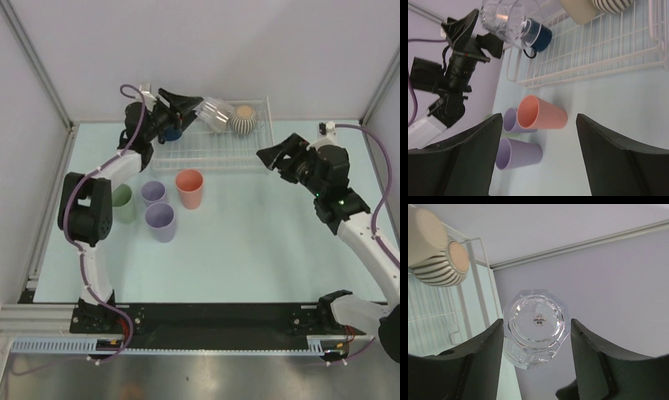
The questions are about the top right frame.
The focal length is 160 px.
Query: The tan cup located at (577, 10) sideways from the fingers: how far?
[A] 10 centimeters right [B] 10 centimeters left
Result: A
Query: How far forward must the end effector still travel before its fingertips draw level with the tan cup located at (577, 10)?
[A] 10 centimeters [B] 19 centimeters [C] 64 centimeters [D] 35 centimeters
Result: D
